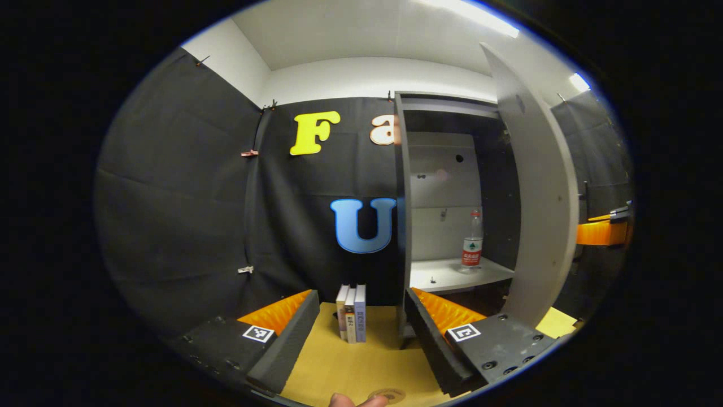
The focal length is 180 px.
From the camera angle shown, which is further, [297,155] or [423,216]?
[297,155]

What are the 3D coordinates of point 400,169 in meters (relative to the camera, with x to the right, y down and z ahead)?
(0.112, -0.112, 0.487)

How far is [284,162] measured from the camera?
3.019ft

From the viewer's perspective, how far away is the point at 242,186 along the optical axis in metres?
0.832

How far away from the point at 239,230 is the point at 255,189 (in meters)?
0.271

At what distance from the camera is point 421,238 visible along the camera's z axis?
2.273 feet

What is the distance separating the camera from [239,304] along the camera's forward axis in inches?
25.69

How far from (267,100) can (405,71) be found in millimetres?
1049

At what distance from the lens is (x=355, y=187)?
898 mm

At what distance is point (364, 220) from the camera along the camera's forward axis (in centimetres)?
87.4

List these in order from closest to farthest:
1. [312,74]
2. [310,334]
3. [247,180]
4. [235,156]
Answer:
[310,334] < [235,156] < [247,180] < [312,74]

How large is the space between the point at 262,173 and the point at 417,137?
2.736 feet

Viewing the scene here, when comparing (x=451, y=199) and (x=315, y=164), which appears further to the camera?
(x=315, y=164)

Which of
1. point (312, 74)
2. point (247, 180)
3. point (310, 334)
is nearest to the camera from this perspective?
point (310, 334)

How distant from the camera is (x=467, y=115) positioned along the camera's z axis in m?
0.447

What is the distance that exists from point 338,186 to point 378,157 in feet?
0.896

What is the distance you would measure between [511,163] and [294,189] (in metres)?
0.969

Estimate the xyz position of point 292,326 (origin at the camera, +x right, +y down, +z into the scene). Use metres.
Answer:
(-0.043, 0.087, 0.084)

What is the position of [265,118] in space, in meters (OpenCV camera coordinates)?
(-0.620, -0.644, 0.936)

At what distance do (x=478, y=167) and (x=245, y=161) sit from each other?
1.198 metres

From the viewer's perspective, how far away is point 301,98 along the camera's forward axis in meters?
0.975

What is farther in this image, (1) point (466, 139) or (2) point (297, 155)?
(2) point (297, 155)

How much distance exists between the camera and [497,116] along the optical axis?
41.6 centimetres
